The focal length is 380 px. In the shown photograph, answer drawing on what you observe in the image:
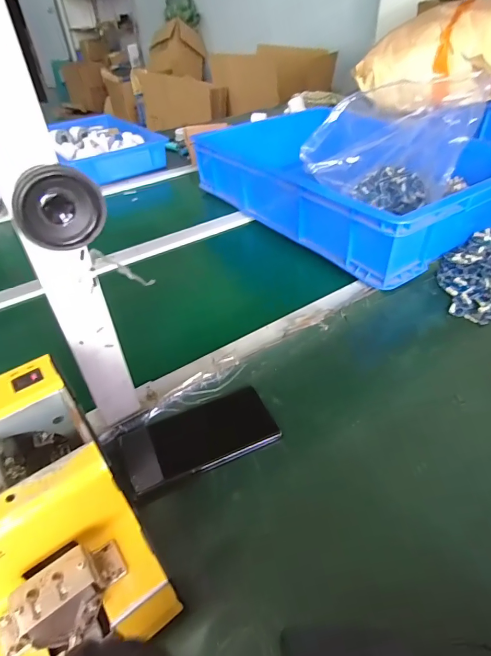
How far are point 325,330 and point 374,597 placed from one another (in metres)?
0.301

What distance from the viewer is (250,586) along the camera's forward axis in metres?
0.309

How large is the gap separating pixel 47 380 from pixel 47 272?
0.082 m

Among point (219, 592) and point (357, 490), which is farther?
point (357, 490)

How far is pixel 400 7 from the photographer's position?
190.4 centimetres

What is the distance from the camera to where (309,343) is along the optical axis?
50.5 centimetres

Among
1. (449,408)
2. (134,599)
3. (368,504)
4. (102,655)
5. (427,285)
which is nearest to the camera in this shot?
(102,655)

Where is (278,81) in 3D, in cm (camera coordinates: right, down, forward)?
(17.8, -134.2, 206.2)

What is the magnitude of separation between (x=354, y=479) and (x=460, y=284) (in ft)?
1.206

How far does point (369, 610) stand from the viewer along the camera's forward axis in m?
0.303

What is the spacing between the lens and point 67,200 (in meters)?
0.252

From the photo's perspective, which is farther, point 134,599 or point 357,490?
point 357,490

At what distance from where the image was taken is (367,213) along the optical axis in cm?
54.7

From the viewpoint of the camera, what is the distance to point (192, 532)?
332 mm

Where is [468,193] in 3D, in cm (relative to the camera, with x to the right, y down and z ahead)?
(33.6, -20.2, 56.9)

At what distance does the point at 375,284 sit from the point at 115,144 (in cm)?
81.2

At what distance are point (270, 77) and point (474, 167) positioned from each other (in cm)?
171.2

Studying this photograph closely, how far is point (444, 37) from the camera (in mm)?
933

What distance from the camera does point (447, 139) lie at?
574 mm

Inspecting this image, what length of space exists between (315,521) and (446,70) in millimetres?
1094

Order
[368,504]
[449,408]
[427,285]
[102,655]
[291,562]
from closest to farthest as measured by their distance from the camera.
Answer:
1. [102,655]
2. [291,562]
3. [368,504]
4. [449,408]
5. [427,285]

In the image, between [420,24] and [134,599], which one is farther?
[420,24]

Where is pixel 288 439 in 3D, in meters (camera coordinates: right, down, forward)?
(0.046, 0.119, 0.405)
